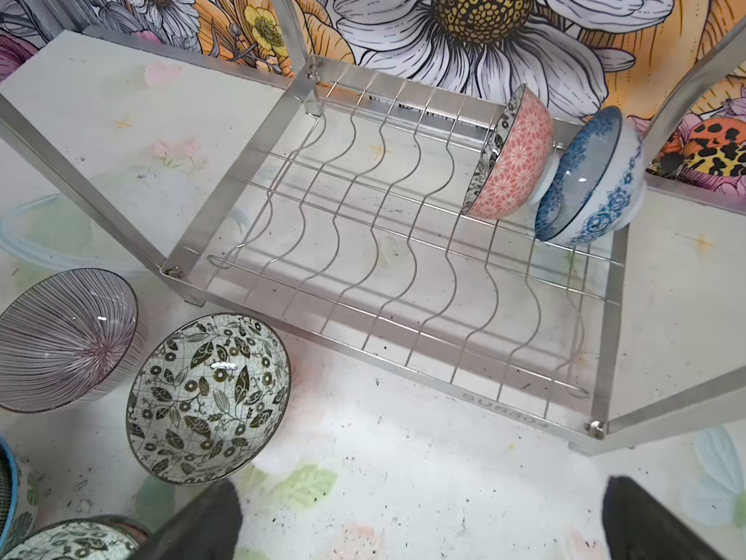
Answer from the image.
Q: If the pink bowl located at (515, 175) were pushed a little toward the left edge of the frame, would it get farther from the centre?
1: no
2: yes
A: 1
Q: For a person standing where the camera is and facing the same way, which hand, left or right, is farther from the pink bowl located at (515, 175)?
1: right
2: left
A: 2
